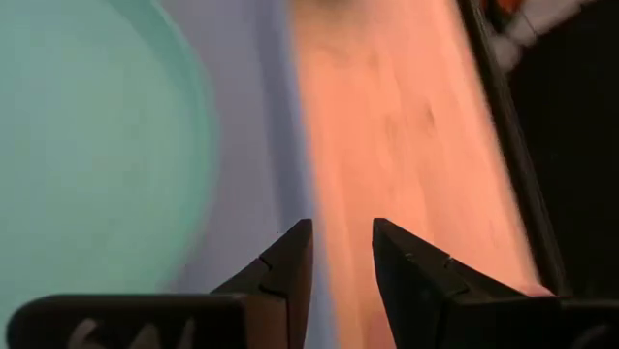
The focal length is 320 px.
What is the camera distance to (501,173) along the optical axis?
14.81 inches

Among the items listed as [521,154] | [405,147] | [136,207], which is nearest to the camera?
[136,207]

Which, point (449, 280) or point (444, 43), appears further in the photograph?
point (444, 43)

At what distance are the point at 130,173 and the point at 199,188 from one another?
0.131 ft

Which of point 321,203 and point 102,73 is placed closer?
point 102,73

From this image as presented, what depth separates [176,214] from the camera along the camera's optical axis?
167mm

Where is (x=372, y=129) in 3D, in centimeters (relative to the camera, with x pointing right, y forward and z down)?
(5.9, 29.1, -4.2)

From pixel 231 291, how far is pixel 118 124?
16.2 cm

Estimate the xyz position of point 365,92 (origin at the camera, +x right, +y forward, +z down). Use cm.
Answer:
(5.4, 30.1, -7.9)

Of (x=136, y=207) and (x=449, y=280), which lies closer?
(x=449, y=280)

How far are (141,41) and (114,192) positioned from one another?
94mm

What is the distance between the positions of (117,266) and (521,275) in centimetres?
38.2

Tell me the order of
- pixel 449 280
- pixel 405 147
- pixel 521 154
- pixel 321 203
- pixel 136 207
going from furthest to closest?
pixel 521 154 > pixel 405 147 > pixel 321 203 > pixel 136 207 > pixel 449 280

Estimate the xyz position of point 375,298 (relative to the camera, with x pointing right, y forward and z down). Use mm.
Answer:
(52, 240, 96)

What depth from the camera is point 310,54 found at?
0.923ft

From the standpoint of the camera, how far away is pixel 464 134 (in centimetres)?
36.2

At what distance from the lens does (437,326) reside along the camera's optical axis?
61 millimetres

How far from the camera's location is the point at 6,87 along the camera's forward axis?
161mm

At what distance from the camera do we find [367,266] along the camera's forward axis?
0.245m

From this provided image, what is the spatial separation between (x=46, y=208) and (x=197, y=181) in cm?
7.2

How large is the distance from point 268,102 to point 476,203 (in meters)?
0.249

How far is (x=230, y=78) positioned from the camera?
0.761 ft

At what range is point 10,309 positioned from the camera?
13.5 centimetres
